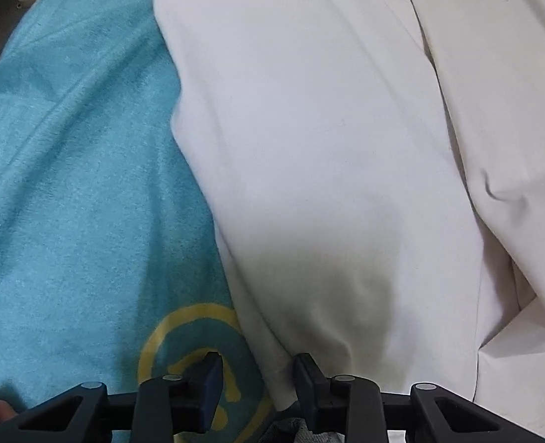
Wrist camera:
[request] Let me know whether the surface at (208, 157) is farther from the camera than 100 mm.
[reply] Yes
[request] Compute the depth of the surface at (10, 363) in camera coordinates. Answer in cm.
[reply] Looks like 14.5 cm.
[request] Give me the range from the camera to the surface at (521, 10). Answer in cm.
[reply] The surface at (521, 10) sits about 24.4 cm away.
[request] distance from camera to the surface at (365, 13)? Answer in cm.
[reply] I'd estimate 19.7 cm.
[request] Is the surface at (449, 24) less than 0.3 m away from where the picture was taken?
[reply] Yes
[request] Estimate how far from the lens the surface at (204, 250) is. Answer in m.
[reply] I'd say 0.175 m.
